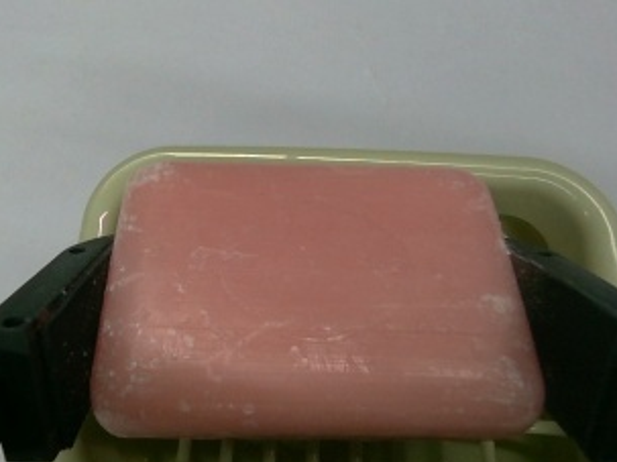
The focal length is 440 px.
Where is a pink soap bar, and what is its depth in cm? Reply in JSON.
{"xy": [312, 314], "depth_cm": 7.1}
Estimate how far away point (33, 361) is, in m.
0.063
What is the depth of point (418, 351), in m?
0.069
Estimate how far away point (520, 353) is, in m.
0.070
